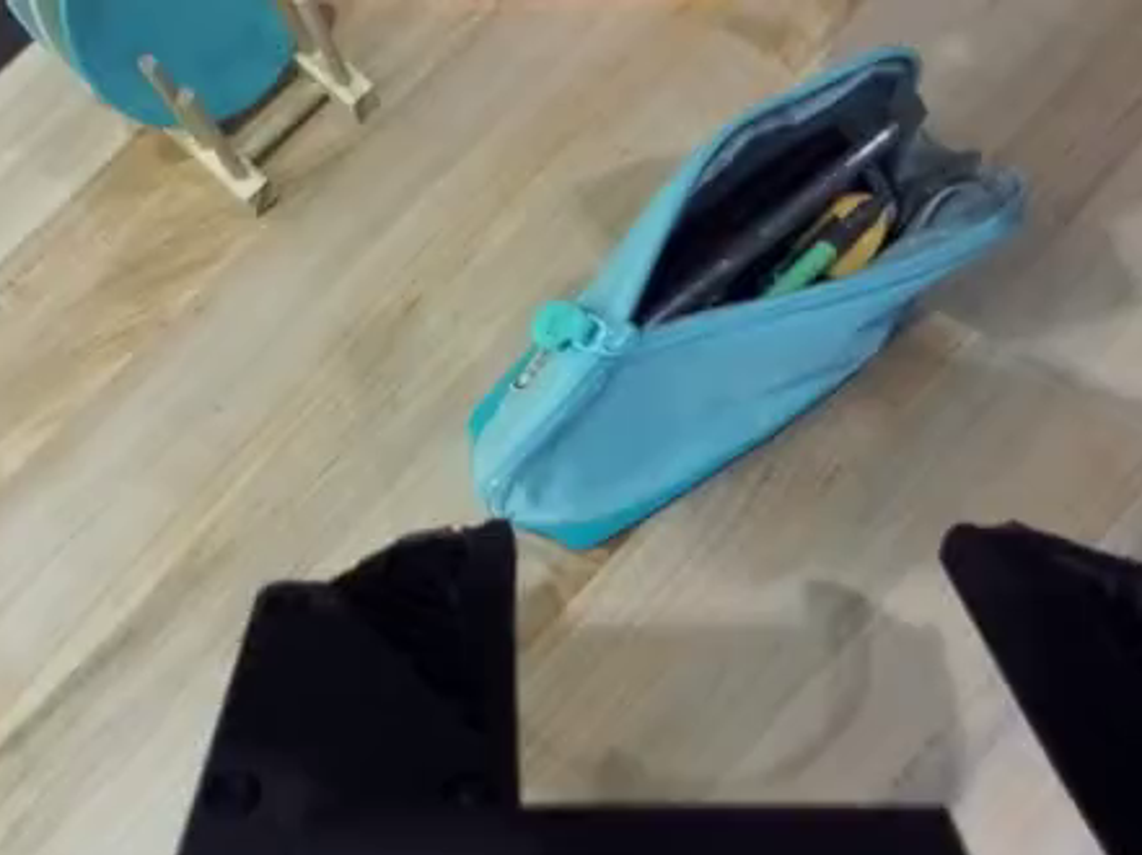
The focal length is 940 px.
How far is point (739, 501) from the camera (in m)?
0.393
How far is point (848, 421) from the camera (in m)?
0.396
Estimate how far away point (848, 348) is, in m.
0.350
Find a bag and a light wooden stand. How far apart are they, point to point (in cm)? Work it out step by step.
Bag: at (638, 400), depth ~ 33.5 cm
Light wooden stand: at (223, 154), depth ~ 42.1 cm
Difference across the image ~ 20.9 cm
Depth difference = 42.1 - 33.5 = 8.6 cm
Straight-line distance = sqrt(difference across the image**2 + depth difference**2) = sqrt(20.9**2 + 8.6**2) = 22.6 cm
